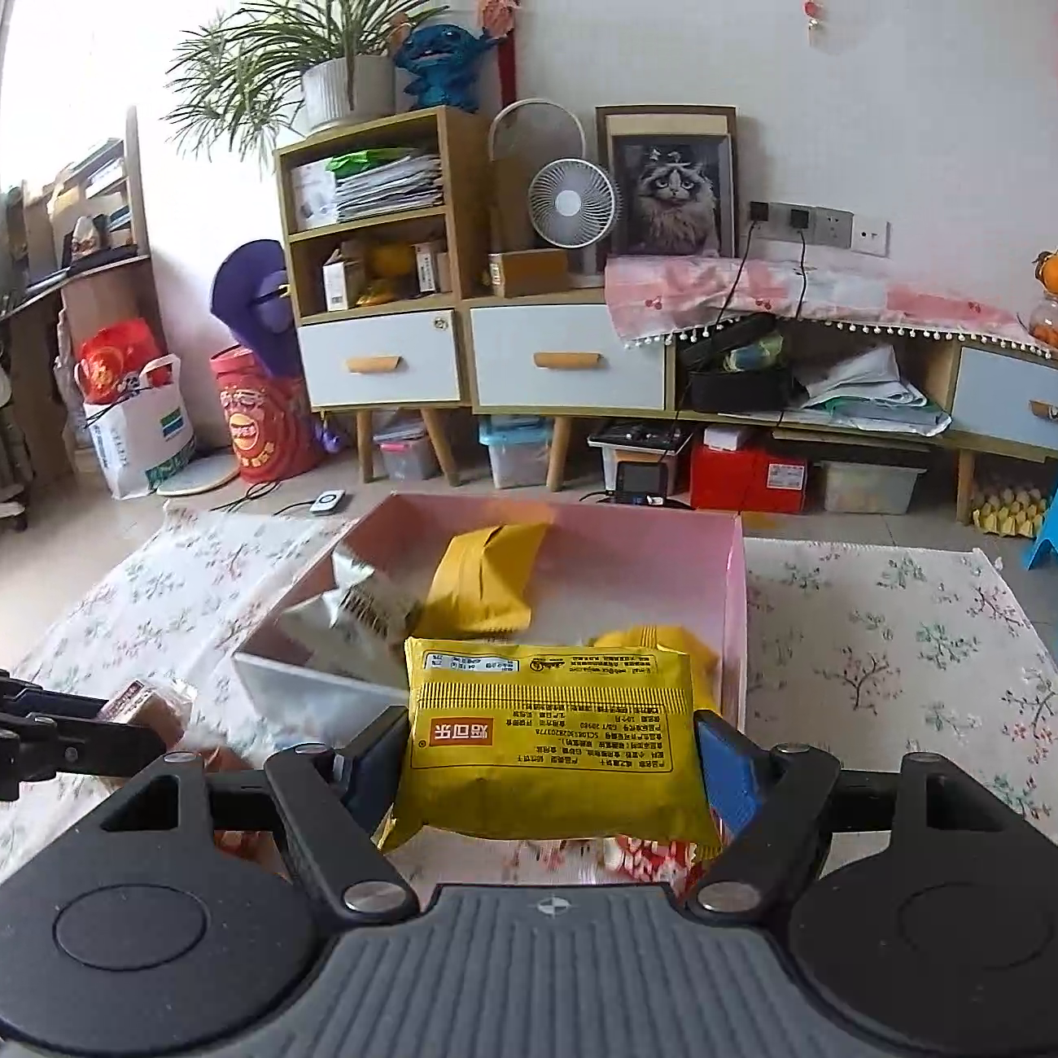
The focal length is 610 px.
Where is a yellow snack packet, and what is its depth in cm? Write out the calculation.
Position in the image: (554, 733)
Edges: (407, 744), (695, 743)
Size in the image = √((695 - 407)² + (744 - 743)²) = 288 px
Real size ≈ 6.0 cm
Distance = focal length · real size / size in the image = 610 · 6.0 / 288 = 12.7 cm
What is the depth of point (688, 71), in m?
0.910
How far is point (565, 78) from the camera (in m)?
0.971
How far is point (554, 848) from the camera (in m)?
0.237
